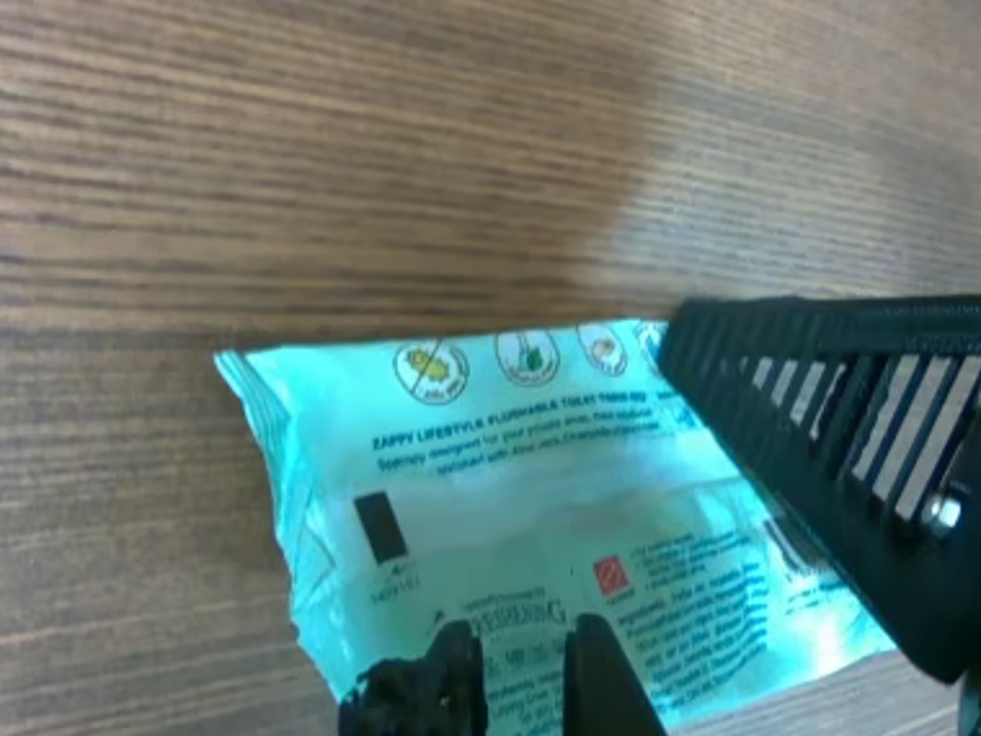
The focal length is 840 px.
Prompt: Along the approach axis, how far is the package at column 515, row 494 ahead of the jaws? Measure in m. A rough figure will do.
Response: Approximately 0.05 m.

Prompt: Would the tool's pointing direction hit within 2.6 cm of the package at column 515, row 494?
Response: yes

